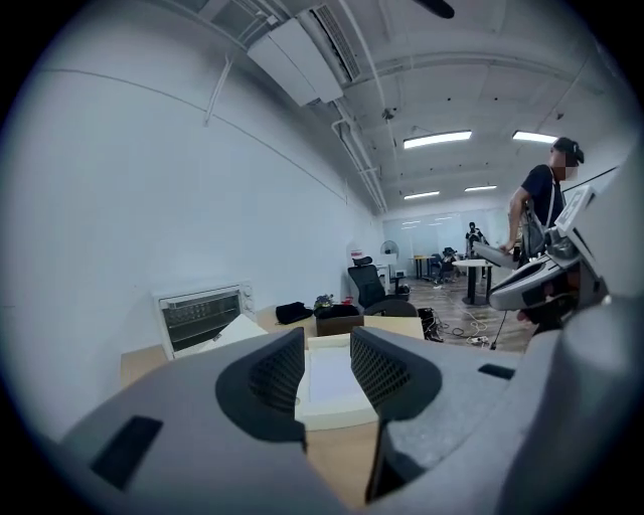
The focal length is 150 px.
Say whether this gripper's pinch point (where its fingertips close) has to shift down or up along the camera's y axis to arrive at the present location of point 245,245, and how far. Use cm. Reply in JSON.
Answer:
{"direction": "up", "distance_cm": 11.3}

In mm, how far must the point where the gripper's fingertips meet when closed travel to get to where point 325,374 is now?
400

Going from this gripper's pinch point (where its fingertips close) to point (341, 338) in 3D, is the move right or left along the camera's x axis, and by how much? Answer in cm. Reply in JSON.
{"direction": "right", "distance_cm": 5.2}

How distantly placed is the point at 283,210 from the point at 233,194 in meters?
0.48

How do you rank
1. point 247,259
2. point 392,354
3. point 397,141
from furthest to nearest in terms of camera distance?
point 397,141 → point 247,259 → point 392,354

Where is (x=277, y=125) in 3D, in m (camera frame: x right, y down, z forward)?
(-0.493, -1.346, 1.249)

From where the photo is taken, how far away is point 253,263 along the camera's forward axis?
99.7 cm

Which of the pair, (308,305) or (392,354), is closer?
(392,354)

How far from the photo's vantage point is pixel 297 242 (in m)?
1.45

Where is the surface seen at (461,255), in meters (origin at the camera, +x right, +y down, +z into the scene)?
(4.092, 0.035, 3.647)

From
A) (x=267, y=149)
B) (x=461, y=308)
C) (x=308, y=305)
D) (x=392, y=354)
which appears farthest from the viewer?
(x=461, y=308)

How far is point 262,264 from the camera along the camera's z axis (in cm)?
106.7

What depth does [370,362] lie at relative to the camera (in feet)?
0.28

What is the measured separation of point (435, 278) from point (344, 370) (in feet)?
15.61

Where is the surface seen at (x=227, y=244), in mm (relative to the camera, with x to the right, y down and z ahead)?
(-595, -61, 838)

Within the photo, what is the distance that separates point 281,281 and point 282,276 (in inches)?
1.73

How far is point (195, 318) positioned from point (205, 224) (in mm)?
524

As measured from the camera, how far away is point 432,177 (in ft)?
12.74

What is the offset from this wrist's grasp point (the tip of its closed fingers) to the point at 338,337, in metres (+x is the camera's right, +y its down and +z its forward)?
(0.042, 0.246, 0.397)

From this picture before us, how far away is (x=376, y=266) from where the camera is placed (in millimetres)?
3447

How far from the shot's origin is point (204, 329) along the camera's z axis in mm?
464

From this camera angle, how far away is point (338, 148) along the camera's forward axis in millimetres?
2684

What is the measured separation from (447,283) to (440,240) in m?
1.33

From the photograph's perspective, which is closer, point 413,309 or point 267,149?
point 413,309

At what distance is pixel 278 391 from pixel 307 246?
1.54 meters

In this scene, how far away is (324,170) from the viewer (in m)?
2.14

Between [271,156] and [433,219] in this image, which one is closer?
[271,156]
